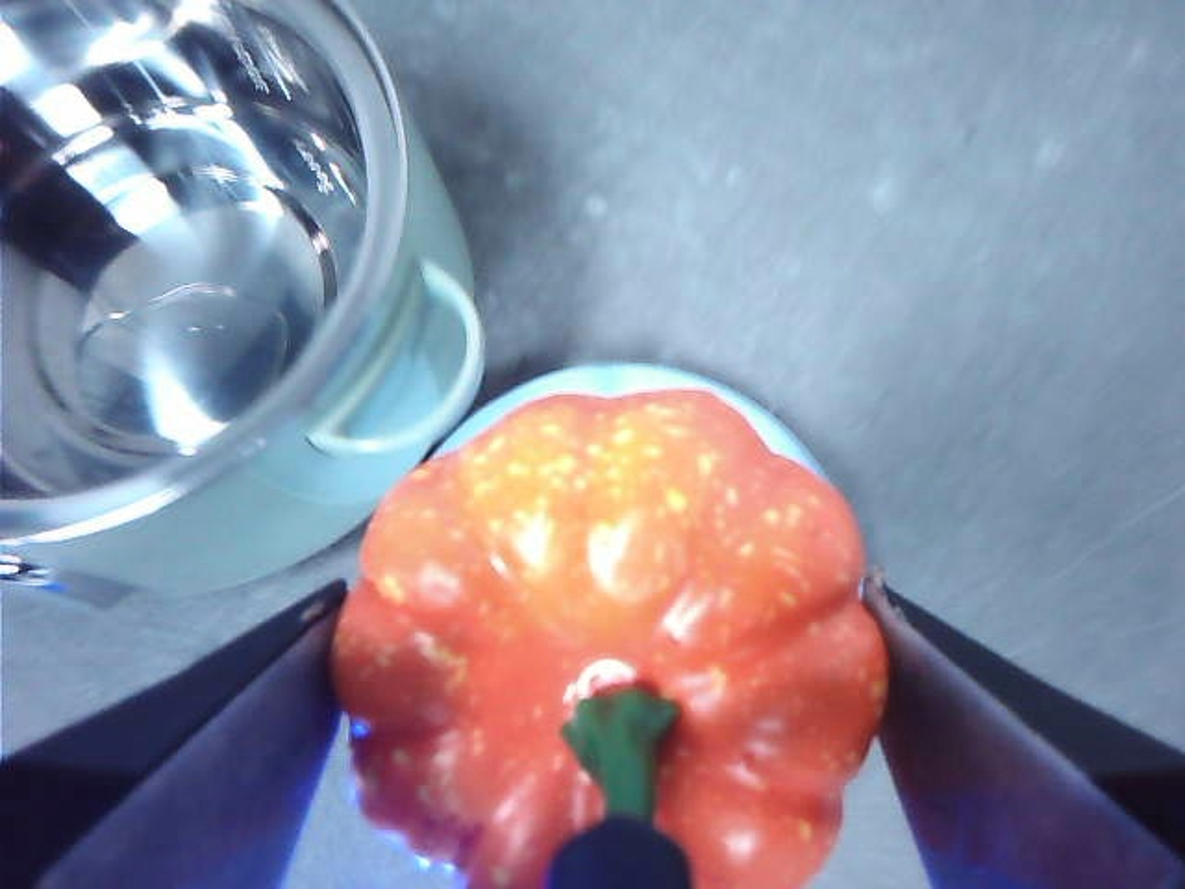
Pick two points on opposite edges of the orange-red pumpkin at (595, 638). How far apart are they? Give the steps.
True span ≈ 7.3 cm
Edge pixels: (336, 638), (880, 638)
Span in pixels = 880 - 336 = 544 px
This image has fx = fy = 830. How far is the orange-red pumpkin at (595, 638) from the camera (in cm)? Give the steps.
Distance = focal length * true span / span in pixels = 830 * 7.3 / 544 = 11.1 cm
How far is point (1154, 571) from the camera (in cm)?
37.2
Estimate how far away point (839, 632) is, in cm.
10.9
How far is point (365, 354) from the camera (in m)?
0.274
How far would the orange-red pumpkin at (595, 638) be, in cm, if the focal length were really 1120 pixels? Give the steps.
Distance = focal length * true span / span in pixels = 1120 * 7.3 / 544 = 15.0 cm
